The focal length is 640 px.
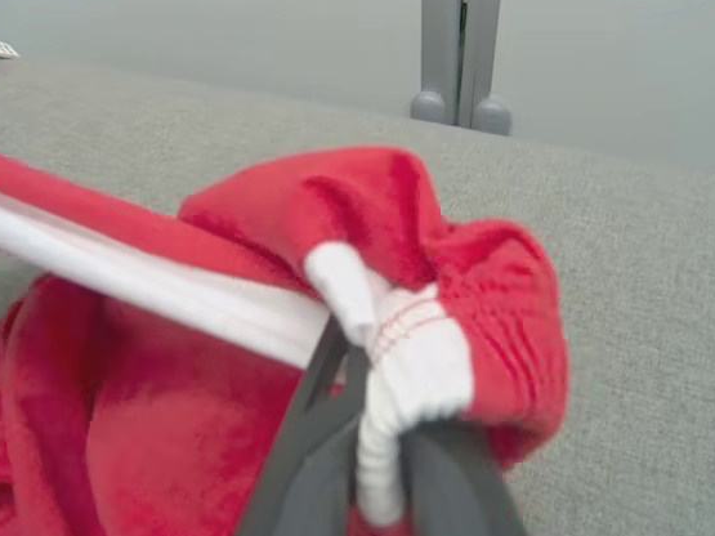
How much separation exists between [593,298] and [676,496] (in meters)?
0.087

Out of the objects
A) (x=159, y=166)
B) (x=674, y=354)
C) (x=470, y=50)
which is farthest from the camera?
(x=470, y=50)

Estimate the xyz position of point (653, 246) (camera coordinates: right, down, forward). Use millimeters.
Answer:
(135, -10, 287)

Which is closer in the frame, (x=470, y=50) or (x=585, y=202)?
(x=585, y=202)

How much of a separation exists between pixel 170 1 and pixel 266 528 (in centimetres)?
77.2

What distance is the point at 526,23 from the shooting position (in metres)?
0.597

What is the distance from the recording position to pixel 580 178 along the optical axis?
1.114 feet

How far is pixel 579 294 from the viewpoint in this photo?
262 mm

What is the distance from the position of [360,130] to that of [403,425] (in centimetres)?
32.1

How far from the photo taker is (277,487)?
6.7 cm

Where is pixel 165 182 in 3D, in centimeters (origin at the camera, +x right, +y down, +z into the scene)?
(-10.1, -4.5, 33.4)

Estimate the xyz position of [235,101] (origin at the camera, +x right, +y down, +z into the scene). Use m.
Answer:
(-0.081, -0.110, 0.418)

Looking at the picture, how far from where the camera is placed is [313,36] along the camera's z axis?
27.11 inches

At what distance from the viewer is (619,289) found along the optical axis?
10.43 inches

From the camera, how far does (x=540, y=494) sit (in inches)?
7.88

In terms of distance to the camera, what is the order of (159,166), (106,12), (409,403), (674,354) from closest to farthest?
(409,403) → (674,354) → (159,166) → (106,12)

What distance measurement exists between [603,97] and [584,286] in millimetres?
417

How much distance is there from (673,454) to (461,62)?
521 mm

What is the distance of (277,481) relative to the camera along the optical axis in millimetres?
68

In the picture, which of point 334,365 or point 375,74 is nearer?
point 334,365

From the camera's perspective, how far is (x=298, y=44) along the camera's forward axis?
702 millimetres

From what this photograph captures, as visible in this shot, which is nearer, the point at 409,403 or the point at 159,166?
the point at 409,403

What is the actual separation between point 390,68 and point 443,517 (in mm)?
663
